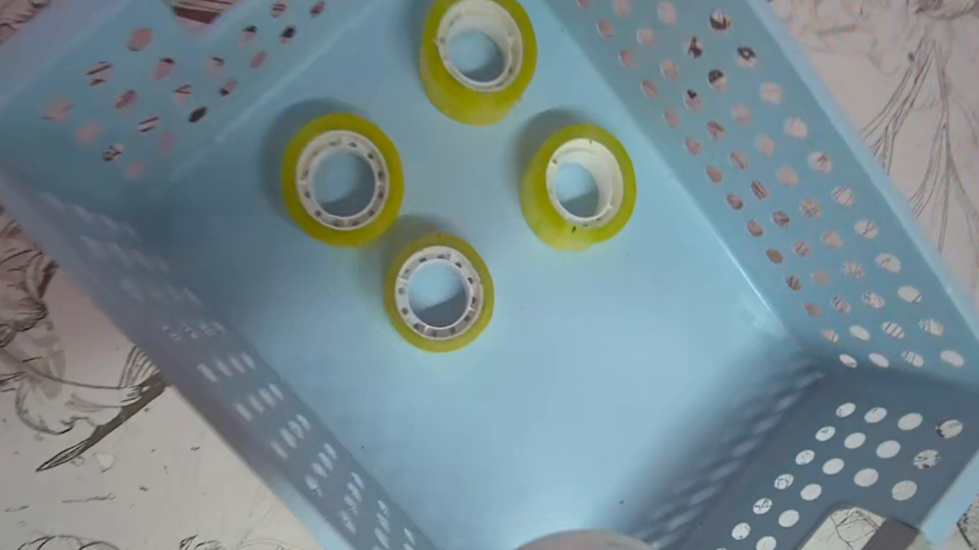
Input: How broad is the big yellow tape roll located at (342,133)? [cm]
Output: 4.7 cm
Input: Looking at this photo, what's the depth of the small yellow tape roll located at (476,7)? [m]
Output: 0.236 m
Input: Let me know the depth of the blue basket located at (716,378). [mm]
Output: 276 mm
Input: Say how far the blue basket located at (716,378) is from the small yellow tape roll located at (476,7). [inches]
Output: 7.5 in
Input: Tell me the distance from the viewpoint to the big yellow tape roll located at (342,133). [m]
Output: 0.228 m
